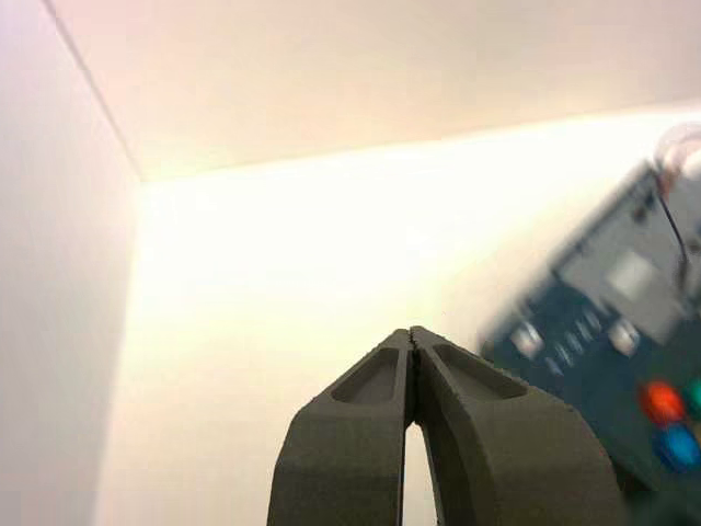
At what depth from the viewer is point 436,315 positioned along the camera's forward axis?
0.510m

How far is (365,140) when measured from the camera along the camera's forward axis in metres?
0.668

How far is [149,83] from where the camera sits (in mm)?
571

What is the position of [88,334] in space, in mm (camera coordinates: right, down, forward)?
(-251, 69, 468)

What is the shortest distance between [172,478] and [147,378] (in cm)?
10.9

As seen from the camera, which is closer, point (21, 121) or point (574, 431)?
point (574, 431)

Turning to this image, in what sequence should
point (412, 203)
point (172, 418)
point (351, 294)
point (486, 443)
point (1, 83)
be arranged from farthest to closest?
point (412, 203), point (351, 294), point (172, 418), point (1, 83), point (486, 443)

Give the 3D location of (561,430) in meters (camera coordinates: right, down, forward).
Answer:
(0.034, 0.027, 0.075)

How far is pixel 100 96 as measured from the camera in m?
0.576

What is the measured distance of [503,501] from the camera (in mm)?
67

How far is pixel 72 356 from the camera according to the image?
43.7cm

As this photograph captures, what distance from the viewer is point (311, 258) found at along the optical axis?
1.887 ft

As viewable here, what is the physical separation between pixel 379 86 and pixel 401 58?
0.145 ft

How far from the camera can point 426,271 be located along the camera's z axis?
0.547 m

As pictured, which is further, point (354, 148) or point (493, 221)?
point (354, 148)

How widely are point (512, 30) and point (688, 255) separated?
33.3cm

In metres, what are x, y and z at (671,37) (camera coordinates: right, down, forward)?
(0.420, -0.295, 0.592)

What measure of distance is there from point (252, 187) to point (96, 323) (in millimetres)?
267

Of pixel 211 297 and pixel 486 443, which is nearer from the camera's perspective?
pixel 486 443

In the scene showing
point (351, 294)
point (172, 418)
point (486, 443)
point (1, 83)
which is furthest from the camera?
point (351, 294)

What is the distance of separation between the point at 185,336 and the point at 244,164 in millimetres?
269

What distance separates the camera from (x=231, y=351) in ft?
1.668

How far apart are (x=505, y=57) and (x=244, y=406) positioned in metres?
0.516
